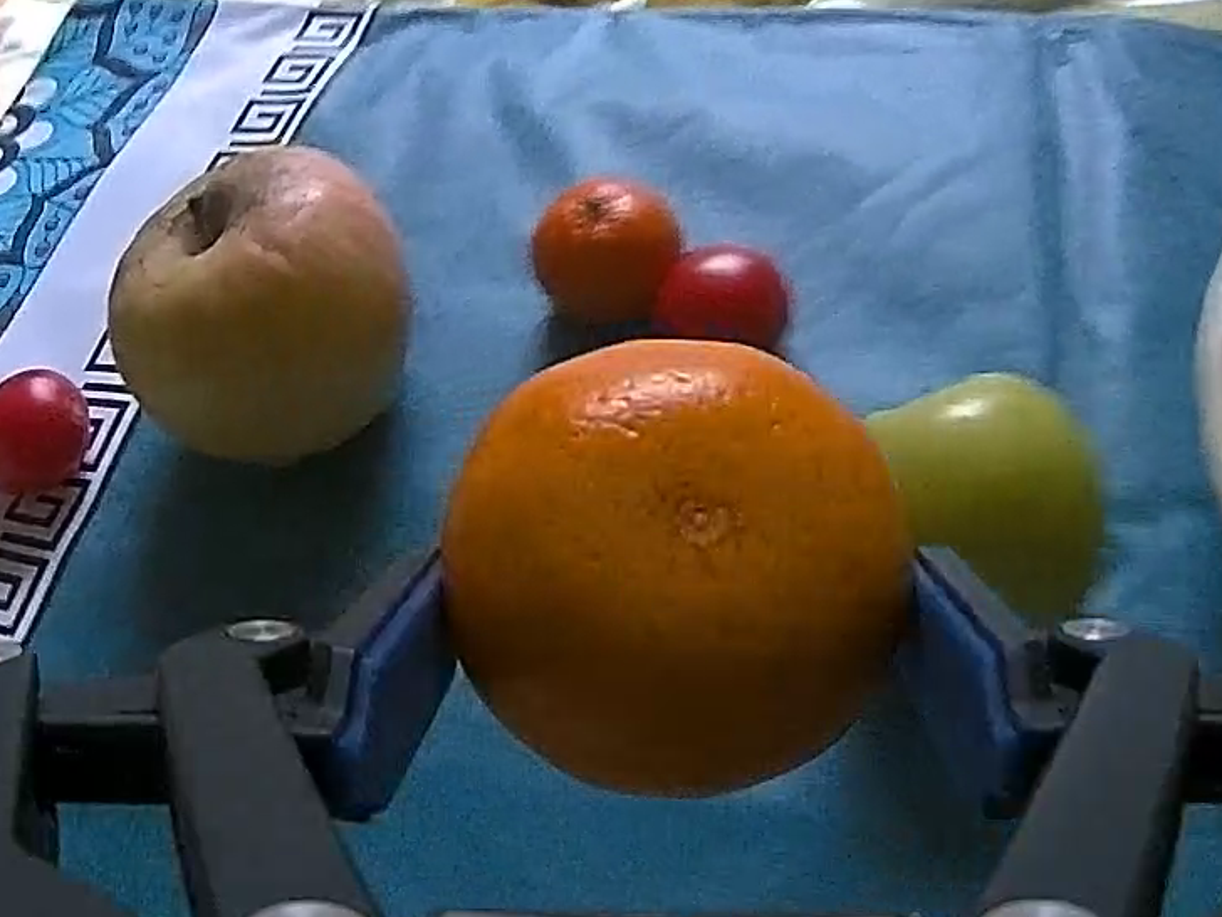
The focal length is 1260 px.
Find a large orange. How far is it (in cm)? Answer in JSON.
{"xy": [673, 543], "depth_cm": 11.8}
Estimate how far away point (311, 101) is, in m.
0.39
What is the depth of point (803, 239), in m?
0.32
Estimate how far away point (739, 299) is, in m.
0.28
